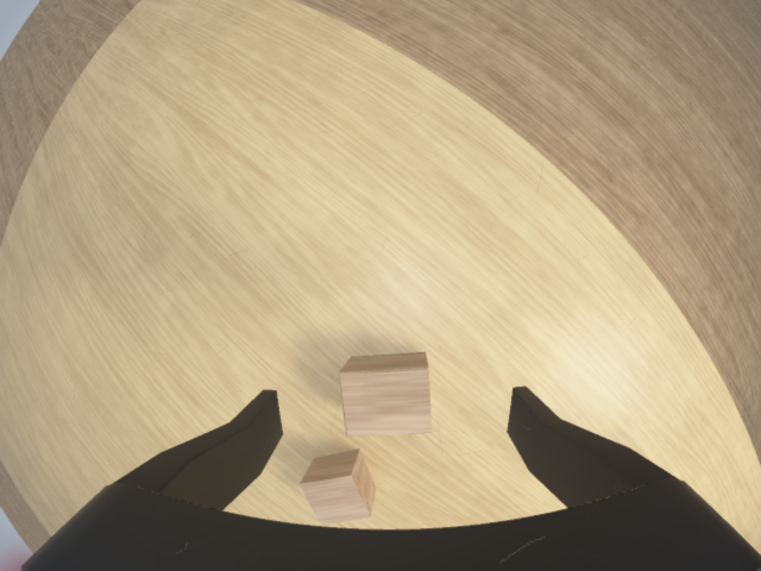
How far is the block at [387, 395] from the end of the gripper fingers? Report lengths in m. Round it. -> 0.07 metres
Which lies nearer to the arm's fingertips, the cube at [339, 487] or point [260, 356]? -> The cube at [339, 487]
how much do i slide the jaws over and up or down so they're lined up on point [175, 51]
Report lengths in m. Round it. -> Left 0.22 metres; up 0.27 metres
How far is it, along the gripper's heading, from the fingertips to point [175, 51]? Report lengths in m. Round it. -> 0.15 metres
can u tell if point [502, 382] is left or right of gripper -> Right
